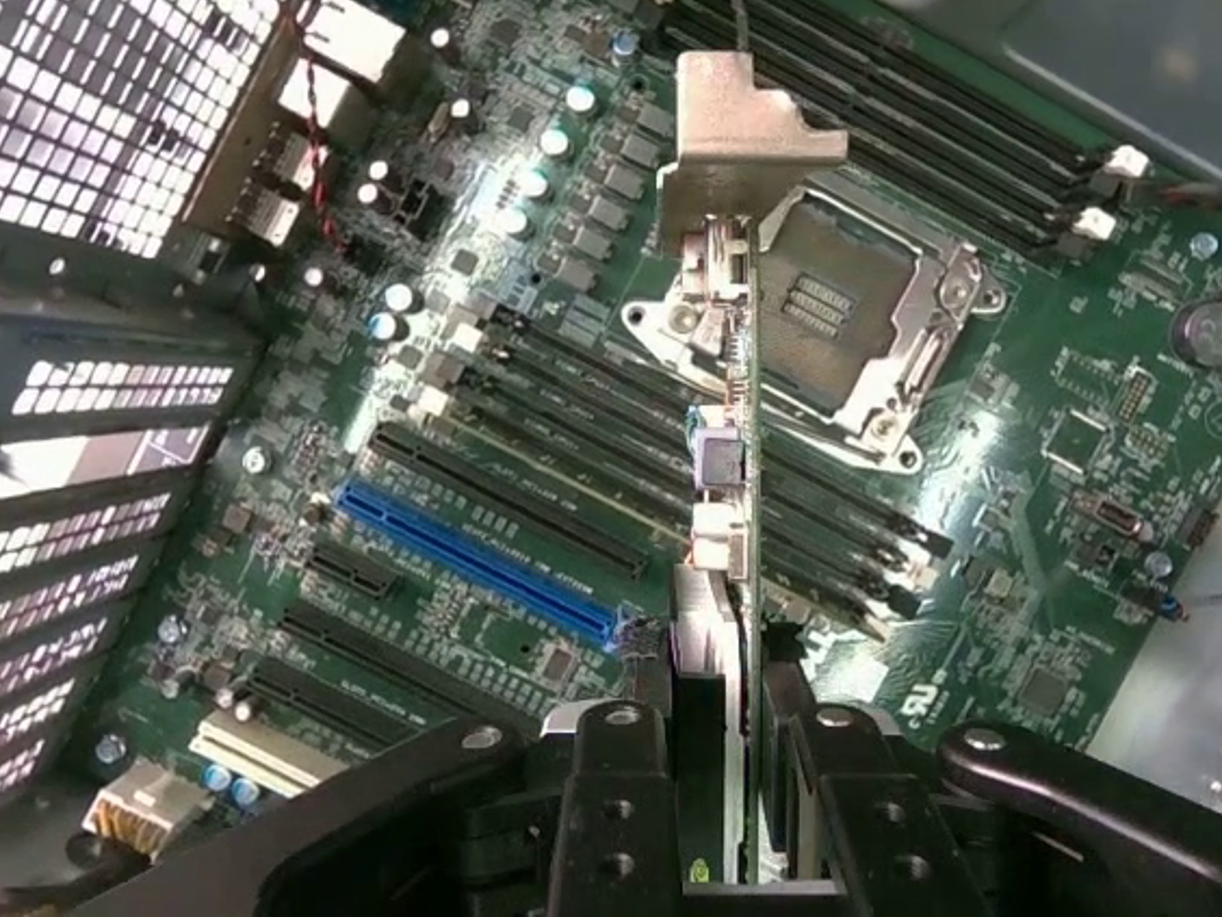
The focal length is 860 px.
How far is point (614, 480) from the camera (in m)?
0.255
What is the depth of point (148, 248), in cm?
21.6
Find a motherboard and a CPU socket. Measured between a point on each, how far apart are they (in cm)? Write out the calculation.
Motherboard: at (1019, 384), depth ≈ 26.4 cm
CPU socket: at (869, 293), depth ≈ 25.9 cm
Offset across the image ≈ 5.5 cm
Depth offset = 26.4 − 25.9 = 0.5 cm
Distance = √(offset across the image² + depth offset²) = √(5.5² + 0.5²) = 5.5 cm
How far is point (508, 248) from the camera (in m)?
0.259
